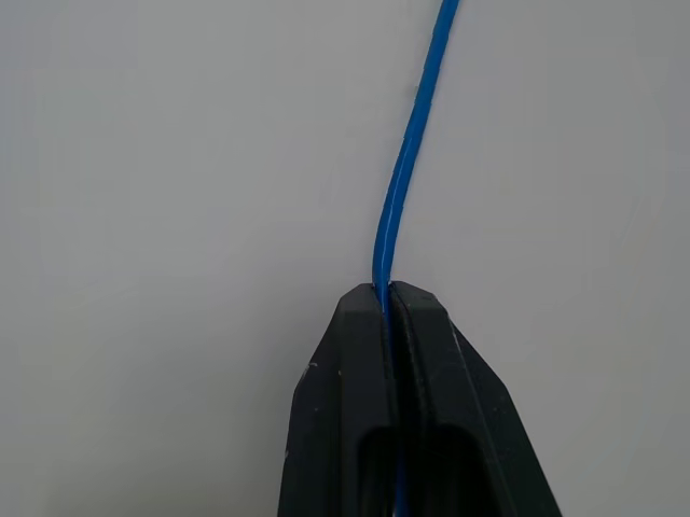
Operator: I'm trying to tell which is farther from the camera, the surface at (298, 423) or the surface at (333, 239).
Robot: The surface at (333, 239).
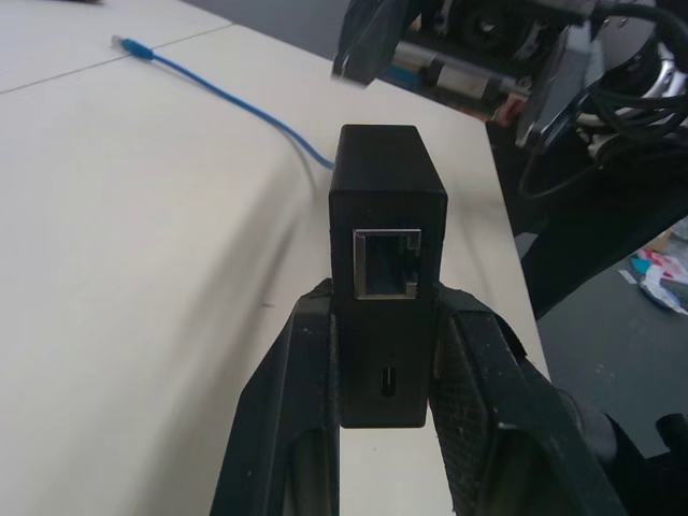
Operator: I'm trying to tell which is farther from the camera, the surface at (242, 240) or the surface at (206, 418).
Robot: The surface at (242, 240).
